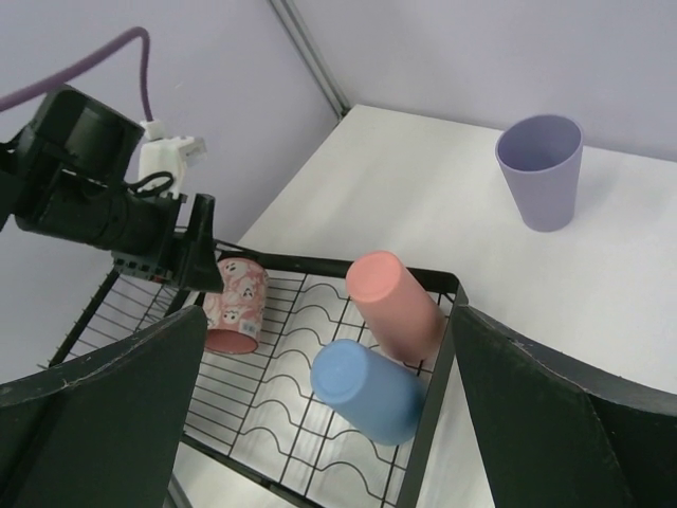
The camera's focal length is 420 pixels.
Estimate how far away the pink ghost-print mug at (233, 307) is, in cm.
59.5
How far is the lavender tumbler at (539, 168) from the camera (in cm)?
50.3
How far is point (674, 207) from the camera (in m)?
0.467
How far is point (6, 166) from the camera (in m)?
0.307
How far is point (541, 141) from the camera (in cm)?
48.1
